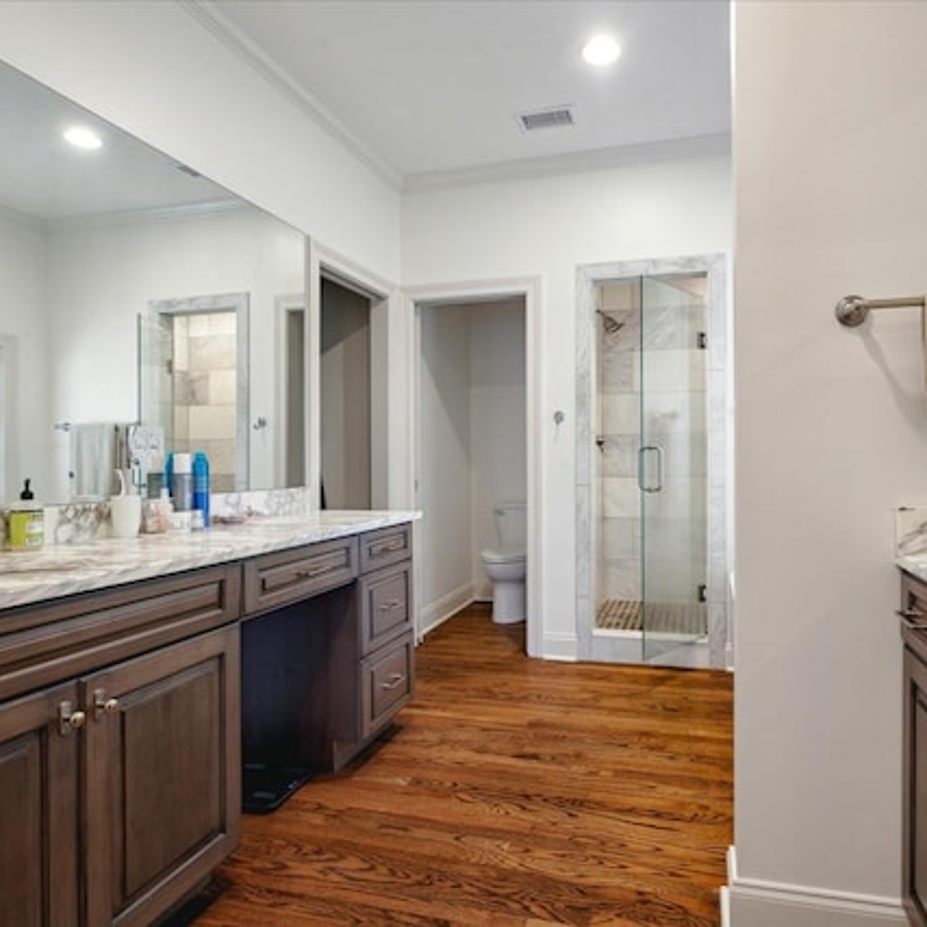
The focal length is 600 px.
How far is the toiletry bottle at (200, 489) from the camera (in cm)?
211.9
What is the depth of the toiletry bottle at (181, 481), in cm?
207.0
